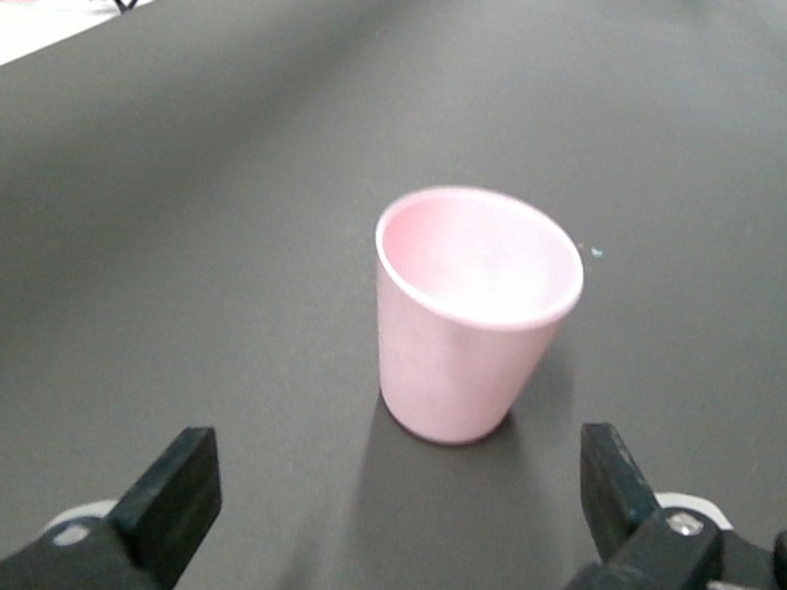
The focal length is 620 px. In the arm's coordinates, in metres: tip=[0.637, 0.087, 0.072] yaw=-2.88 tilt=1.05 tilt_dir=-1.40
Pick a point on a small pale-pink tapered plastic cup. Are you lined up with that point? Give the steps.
Small pale-pink tapered plastic cup: pixel (477, 272)
Spot straight below the gripper: (383, 586)
Error right in the picture ≈ 0.029 m
Error up in the picture ≈ 0.105 m
Picture right, in the arm's axes = (cos(yaw), sin(yaw)) = (cos(-2.88), sin(-2.88)) = (-0.966, -0.259)
Picture up, in the arm's axes = (-sin(yaw), cos(yaw)) = (0.259, -0.966)
Move = error right × picture right + error up × picture up = 0.029 × (-0.966, -0.259) + 0.105 × (0.259, -0.966) = (-0.001, -0.109) m
Goal = tip + move = (0.637, 0.087) + (-0.001, -0.109) = (0.636, -0.022) m
Length of the move = √((-0.001)² + (-0.109)²) = 0.109 m
Lined up (within 0.02 m)? 0.109 ≥ 0.02, so no
